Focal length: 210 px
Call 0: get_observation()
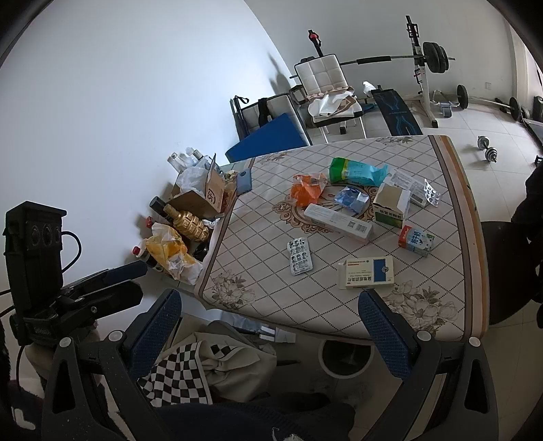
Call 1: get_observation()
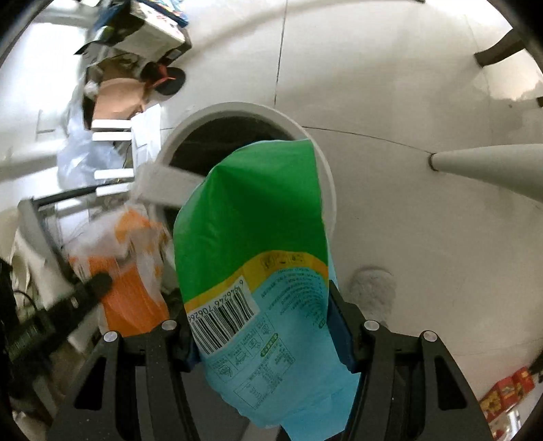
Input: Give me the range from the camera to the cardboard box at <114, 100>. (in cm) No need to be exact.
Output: The distance from the camera to the cardboard box at <114, 100> is 42 cm.
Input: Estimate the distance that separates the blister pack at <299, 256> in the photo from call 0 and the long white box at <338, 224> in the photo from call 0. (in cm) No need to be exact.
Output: The vector from the blister pack at <299, 256> in the photo from call 0 to the long white box at <338, 224> in the photo from call 0 has a length of 7 cm.
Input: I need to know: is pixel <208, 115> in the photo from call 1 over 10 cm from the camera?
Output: yes
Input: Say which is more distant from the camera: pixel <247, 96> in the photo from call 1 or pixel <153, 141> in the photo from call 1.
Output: Depth comparison of pixel <247, 96> in the photo from call 1 and pixel <153, 141> in the photo from call 1: the farther is pixel <153, 141> in the photo from call 1.
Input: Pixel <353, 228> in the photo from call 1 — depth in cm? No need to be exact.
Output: The estimated depth of pixel <353, 228> in the photo from call 1 from the camera is 41 cm.
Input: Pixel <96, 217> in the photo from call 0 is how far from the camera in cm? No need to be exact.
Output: In camera coordinates, pixel <96, 217> in the photo from call 0 has a depth of 30 cm.
